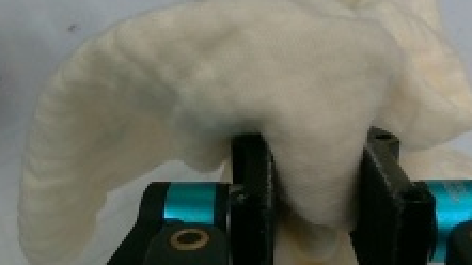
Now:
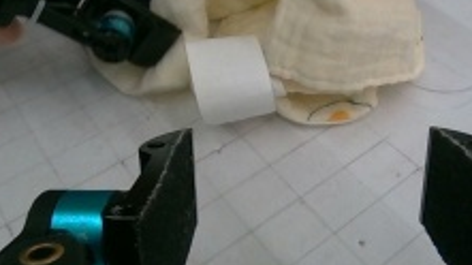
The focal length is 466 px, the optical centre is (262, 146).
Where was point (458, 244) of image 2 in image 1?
on the gripper
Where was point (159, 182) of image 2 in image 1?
on the gripper
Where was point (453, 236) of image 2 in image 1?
on the gripper
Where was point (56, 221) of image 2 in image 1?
on the gripper
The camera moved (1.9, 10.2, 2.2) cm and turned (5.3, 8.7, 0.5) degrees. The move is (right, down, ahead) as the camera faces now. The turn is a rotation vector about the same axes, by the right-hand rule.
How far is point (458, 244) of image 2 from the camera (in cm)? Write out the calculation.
Same point in image 1: it moves with the camera, so can't triangulate
Estimated depth ≈ 9.1 cm
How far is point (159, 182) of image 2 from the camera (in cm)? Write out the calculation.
Same point in image 1: it moves with the camera, so can't triangulate
Estimated depth ≈ 8.1 cm
